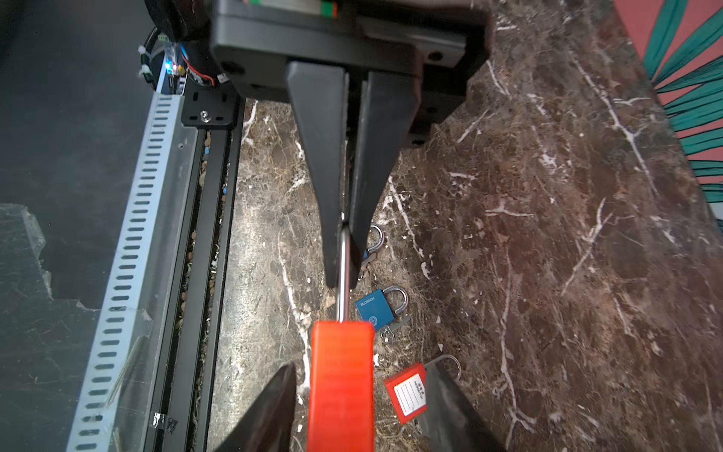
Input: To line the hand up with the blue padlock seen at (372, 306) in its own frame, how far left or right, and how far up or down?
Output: right: 1.9 cm and down: 11.8 cm
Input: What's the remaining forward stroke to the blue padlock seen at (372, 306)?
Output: approximately 16.6 cm
